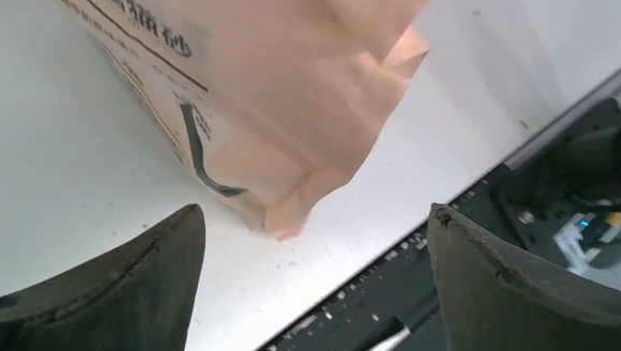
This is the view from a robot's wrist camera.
As far as I can tell, the point at <562, 191> is 0.418 m from the camera.
As the crow flies, the point at <353, 264> to the point at <549, 119> is 0.256 m.
The range from the camera to the point at <59, 345> is 0.069 m.
Of the point at <149, 298> and the point at <353, 264>, the one farther from the camera is the point at <353, 264>.
Seen from the camera, the point at <549, 119> lies at a depth of 0.448 m.
The camera sees the point at <73, 194> at a depth of 0.296 m.
The vector from the point at <562, 191> to the point at <59, 345> has a length of 0.442 m.
